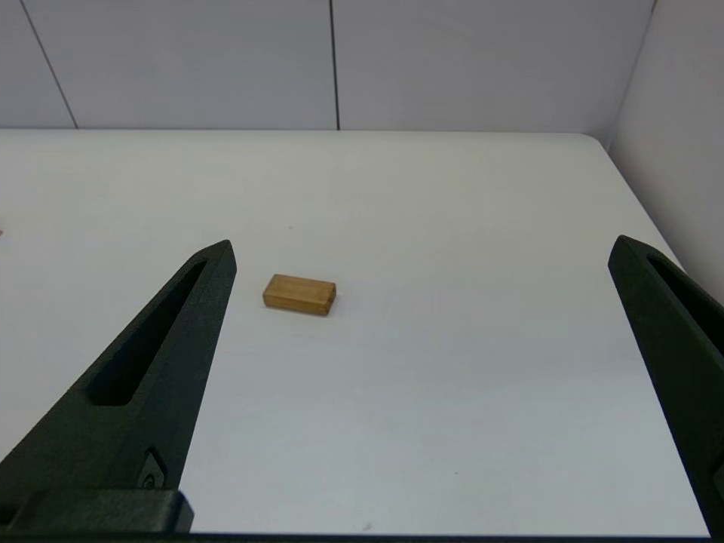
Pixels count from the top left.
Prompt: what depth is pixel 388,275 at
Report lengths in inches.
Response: 18

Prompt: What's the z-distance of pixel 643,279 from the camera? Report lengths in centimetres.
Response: 11

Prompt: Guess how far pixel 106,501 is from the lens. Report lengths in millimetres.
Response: 60

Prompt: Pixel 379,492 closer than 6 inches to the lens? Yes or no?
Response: No

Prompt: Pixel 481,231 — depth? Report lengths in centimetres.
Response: 50

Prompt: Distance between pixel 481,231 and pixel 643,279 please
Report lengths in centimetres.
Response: 40

